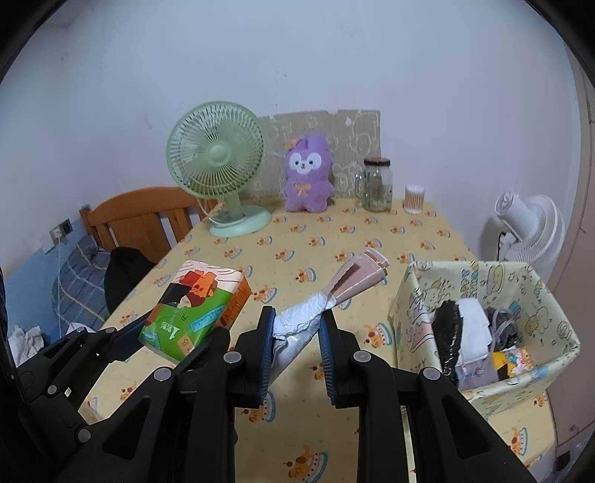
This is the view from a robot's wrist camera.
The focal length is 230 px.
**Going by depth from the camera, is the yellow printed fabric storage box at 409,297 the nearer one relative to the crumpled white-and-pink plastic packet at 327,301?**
No

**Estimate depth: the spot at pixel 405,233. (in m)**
0.473 m

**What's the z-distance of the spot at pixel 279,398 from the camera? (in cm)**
21.1 cm

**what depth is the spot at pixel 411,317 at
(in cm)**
18.2 cm

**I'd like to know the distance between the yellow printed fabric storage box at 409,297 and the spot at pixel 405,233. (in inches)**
12.7 in

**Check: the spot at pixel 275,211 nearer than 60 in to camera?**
Yes

